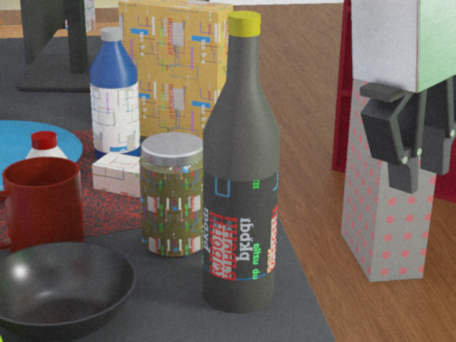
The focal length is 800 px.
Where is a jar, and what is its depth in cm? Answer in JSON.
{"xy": [172, 194], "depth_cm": 88.1}
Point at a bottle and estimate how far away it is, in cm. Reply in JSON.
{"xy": [240, 181], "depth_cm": 76.0}
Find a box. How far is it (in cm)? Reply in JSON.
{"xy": [176, 60], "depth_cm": 118.9}
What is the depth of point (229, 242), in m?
0.79
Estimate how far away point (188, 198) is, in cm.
88.8
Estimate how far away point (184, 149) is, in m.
0.88
